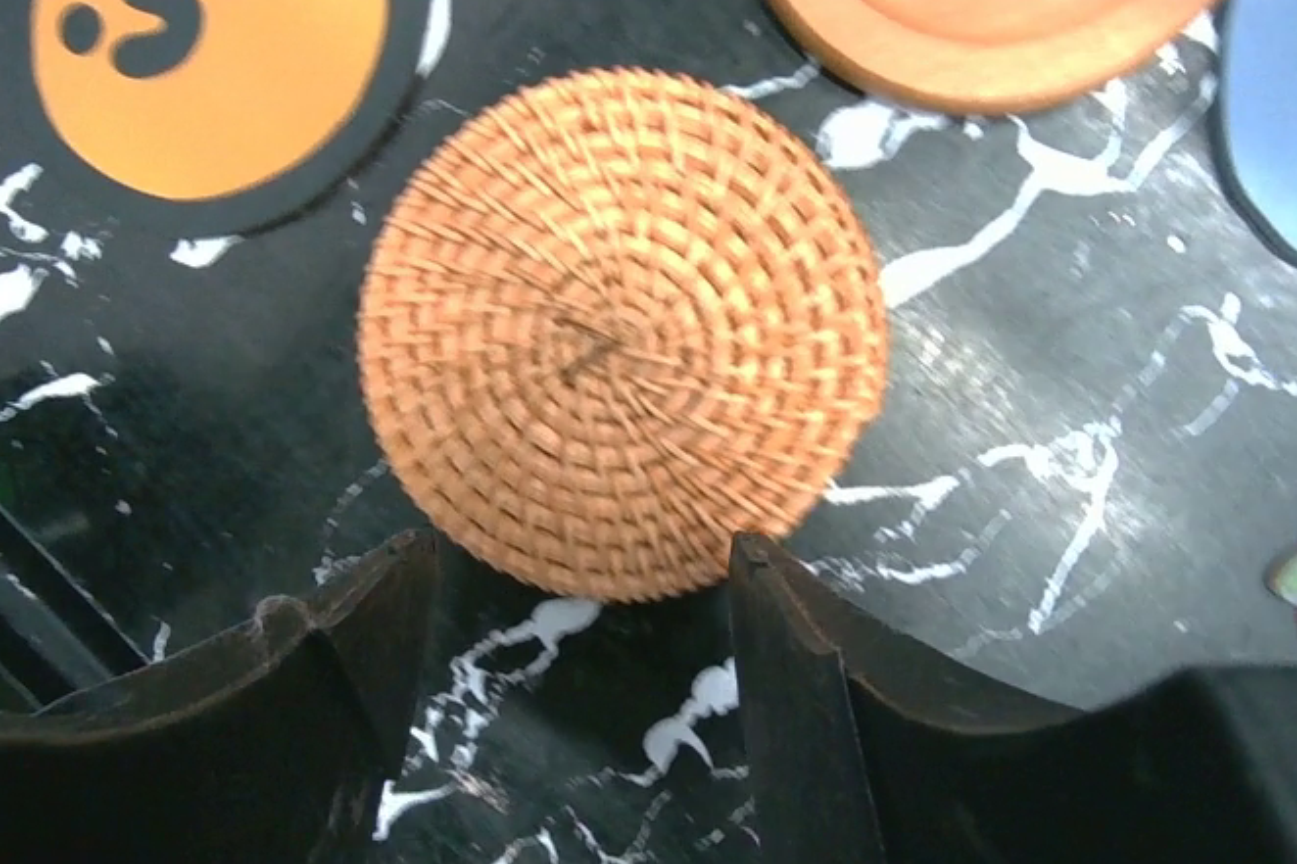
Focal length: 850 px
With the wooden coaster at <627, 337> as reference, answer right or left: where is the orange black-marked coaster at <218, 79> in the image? left
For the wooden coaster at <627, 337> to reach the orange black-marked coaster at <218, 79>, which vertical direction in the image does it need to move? up
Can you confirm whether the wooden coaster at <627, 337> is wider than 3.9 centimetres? yes
